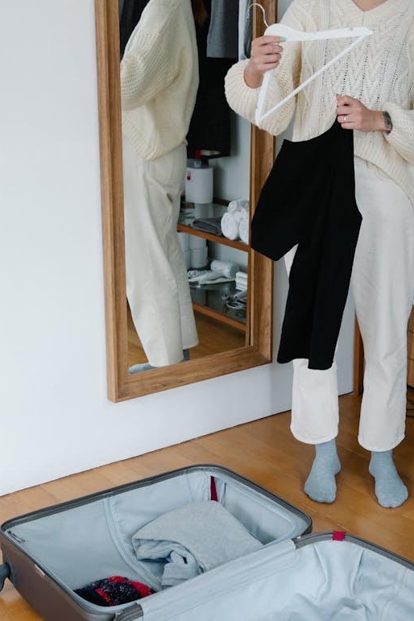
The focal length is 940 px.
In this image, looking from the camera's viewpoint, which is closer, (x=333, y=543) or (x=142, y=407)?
(x=333, y=543)

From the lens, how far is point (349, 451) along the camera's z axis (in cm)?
281

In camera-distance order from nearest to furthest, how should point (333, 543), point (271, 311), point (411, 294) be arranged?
1. point (333, 543)
2. point (411, 294)
3. point (271, 311)

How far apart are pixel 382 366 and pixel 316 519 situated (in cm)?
43

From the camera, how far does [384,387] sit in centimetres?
246

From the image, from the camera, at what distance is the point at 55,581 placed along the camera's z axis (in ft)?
6.27

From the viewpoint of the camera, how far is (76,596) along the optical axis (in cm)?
188

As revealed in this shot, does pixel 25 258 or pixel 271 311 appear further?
pixel 271 311

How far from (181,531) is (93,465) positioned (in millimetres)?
561

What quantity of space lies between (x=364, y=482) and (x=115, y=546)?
0.77 m

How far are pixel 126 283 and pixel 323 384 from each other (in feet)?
1.96

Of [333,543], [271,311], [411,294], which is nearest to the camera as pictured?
[333,543]

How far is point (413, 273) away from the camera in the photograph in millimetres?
2414

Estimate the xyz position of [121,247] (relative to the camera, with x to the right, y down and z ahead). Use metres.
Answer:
(-0.23, -0.17, 2.51)

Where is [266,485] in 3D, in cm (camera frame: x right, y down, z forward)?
(16, 48, 260)

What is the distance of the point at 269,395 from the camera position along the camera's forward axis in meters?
3.02

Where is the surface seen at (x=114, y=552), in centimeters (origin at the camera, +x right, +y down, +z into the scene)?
(-22, 57, 223)

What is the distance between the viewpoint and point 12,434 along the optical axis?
2.49m

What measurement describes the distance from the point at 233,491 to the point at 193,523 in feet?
0.61

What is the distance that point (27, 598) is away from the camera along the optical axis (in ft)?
6.67

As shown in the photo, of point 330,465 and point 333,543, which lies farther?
point 330,465

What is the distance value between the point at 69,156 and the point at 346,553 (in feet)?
3.90

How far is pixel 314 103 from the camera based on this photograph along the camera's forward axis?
7.64 feet
